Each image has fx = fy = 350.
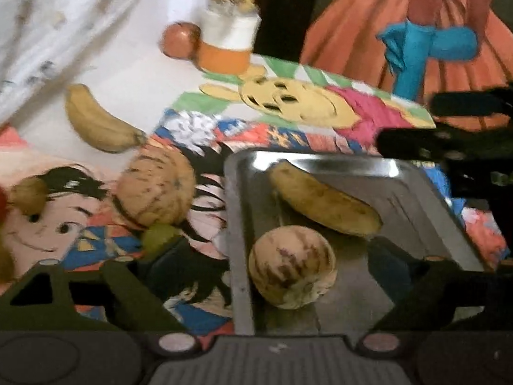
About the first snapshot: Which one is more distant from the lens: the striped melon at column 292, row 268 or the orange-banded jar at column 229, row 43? orange-banded jar
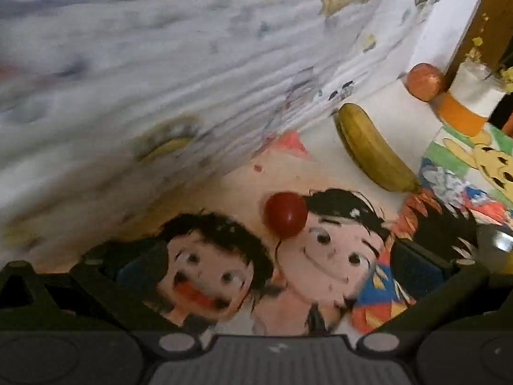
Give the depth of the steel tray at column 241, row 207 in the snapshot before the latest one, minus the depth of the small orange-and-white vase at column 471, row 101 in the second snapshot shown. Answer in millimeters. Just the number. -192
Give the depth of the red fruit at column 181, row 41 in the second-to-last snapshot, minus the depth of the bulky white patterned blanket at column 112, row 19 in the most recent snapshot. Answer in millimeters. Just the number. 413
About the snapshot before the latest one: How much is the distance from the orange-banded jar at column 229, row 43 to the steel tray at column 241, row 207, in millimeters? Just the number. 293
